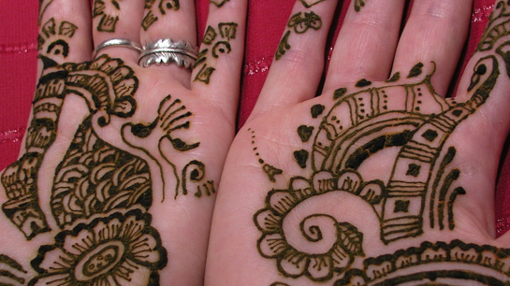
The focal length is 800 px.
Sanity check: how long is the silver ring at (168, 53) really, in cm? 2.0cm
